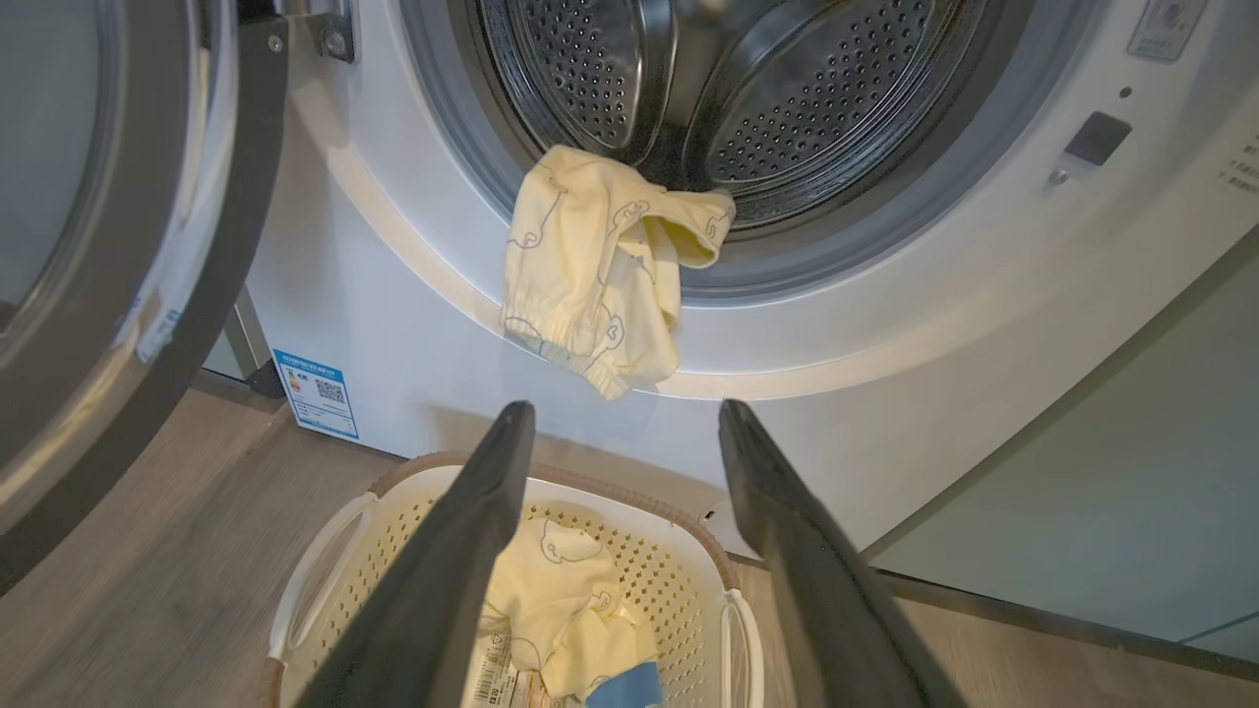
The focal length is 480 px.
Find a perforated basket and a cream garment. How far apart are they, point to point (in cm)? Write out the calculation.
Perforated basket: at (666, 552), depth ≈ 41.0 cm
Cream garment: at (605, 237), depth ≈ 29.3 cm
Gap in the image plane ≈ 24.8 cm
Depth gap = 41.0 - 29.3 = 11.7 cm
Straight-line distance = √(gap in the image plane² + depth gap²) = √(24.8² + 11.7²) = 27.4 cm
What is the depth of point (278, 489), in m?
0.487
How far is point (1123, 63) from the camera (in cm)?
20.5
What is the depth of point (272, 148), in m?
0.244
